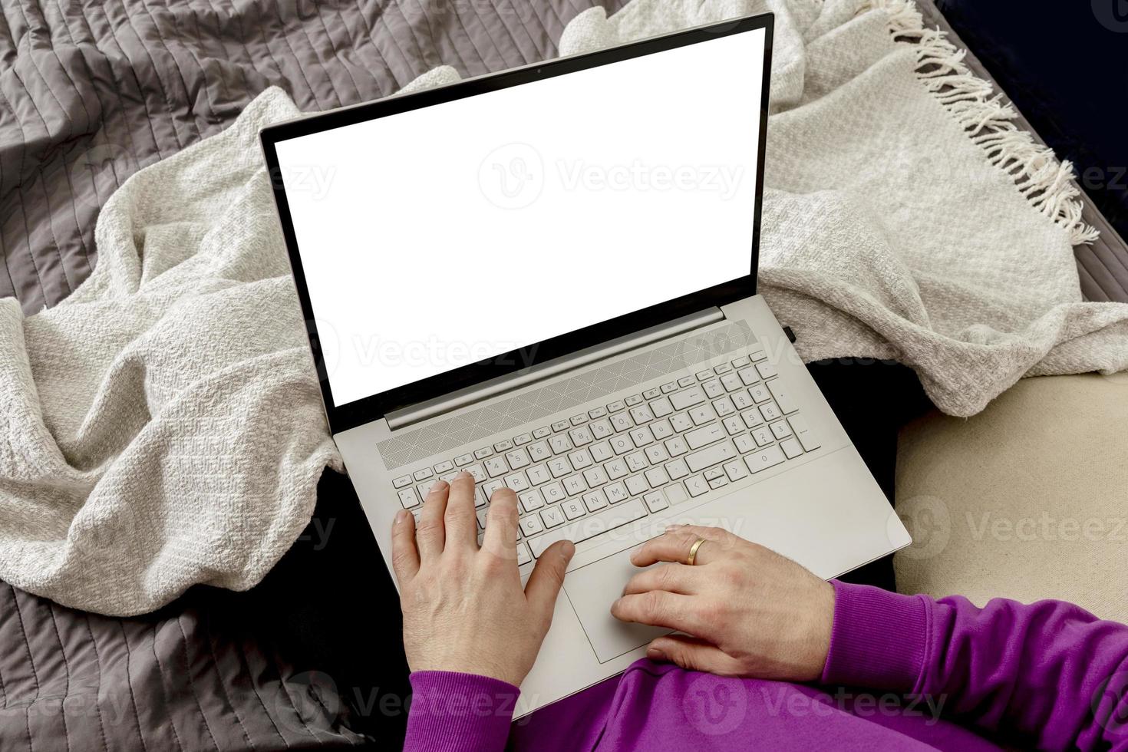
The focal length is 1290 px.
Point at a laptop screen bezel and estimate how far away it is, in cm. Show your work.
Location: (557, 343)
Opposite edges: (309, 324), (765, 100)
Span in pixels = √((765 − 309)² + (324 − 100)²) = 508 px
Real span ≈ 42.0 cm
Distance from the camera = focal length × real span ÷ span in pixels = 1290 × 42.0 ÷ 508 = 106.7 cm
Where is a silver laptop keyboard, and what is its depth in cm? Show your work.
Location: (633, 454)
Opposite edges: (417, 516), (796, 407)
Span in pixels = √((796 − 417)² + (516 − 407)²) = 394 px
Real span ≈ 33.5 cm
Distance from the camera = focal length × real span ÷ span in pixels = 1290 × 33.5 ÷ 394 = 109.7 cm
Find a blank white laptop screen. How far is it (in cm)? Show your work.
Location: (523, 212)
Opposite edges: (307, 283), (757, 127)
Span in pixels = √((757 − 307)² + (283 − 127)²) = 476 px
Real span ≈ 38.5 cm
Distance from the camera = focal length × real span ÷ span in pixels = 1290 × 38.5 ÷ 476 = 104.3 cm
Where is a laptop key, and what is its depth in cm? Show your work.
Location: (592, 526)
Opposite edges: (529, 547), (645, 505)
Span in pixels = √((645 − 529)² + (547 − 505)²) = 123 px
Real span ≈ 10.2 cm
Distance from the camera = focal length × real span ÷ span in pixels = 1290 × 10.2 ÷ 123 = 107.0 cm
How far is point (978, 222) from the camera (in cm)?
139.2
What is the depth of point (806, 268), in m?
1.207
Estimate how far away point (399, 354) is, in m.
1.053
